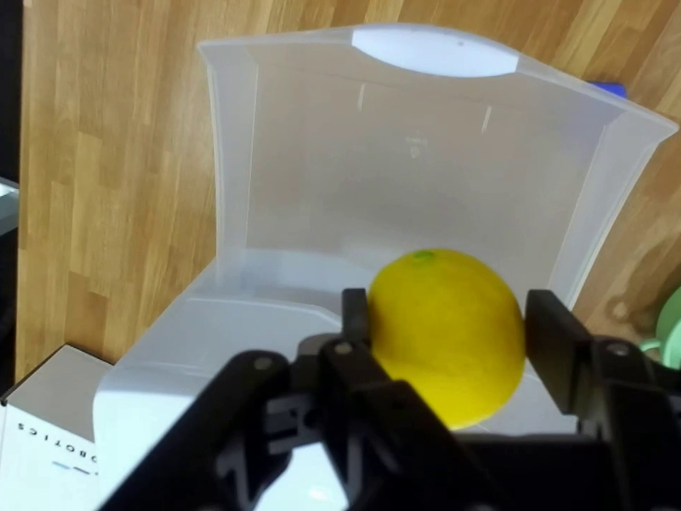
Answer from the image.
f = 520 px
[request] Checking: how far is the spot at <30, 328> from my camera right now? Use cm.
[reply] approx. 70.4 centimeters
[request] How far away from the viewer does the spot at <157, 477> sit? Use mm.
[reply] approx. 85 millimeters
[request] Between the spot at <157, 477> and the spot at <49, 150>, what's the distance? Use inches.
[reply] approx. 23.0 inches
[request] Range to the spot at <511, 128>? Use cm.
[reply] approx. 32.9 centimeters
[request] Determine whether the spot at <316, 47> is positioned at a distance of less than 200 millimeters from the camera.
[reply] no
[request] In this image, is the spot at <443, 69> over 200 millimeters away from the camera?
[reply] yes
